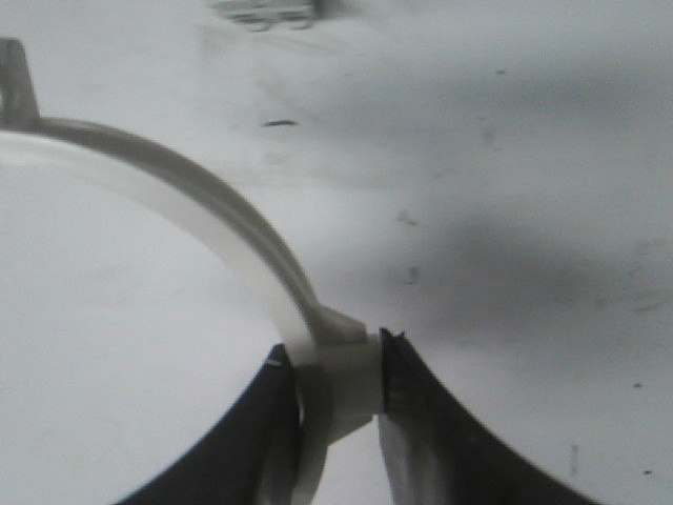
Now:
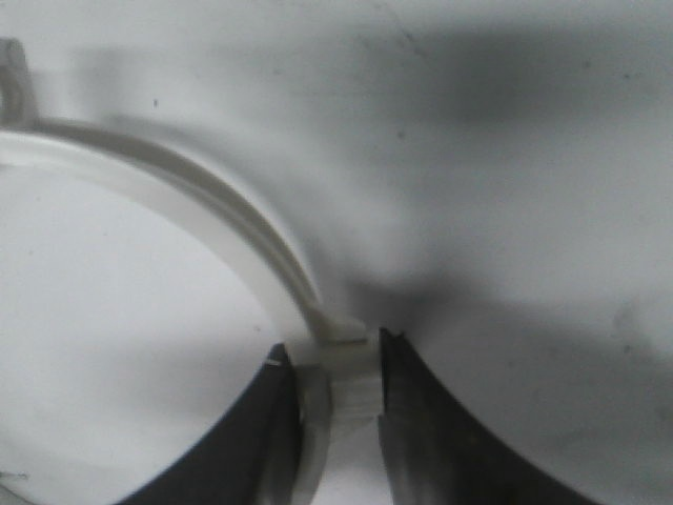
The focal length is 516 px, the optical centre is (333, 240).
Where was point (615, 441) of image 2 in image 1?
out of view
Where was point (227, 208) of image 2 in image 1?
moved
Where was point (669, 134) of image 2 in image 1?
out of view
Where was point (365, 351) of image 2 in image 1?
moved
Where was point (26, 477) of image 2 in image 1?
out of view
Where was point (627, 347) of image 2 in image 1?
out of view
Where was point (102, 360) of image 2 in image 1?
out of view
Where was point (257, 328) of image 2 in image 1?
out of view
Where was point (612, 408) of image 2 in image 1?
out of view
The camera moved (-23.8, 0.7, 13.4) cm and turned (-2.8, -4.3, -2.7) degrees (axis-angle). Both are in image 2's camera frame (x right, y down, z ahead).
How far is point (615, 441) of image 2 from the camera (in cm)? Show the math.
In image 1: out of view, so can't triangulate
Estimated depth ≈ 13.2 cm
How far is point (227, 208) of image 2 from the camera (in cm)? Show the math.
In image 1: it moved, so can't triangulate
Estimated depth ≈ 10.4 cm
